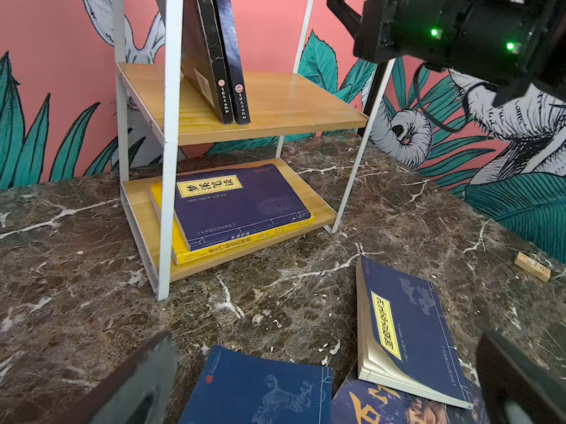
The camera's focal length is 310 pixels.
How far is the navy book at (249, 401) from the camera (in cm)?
28.4
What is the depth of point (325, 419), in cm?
28.1
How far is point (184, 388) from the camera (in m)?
0.307
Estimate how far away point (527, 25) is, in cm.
21.9
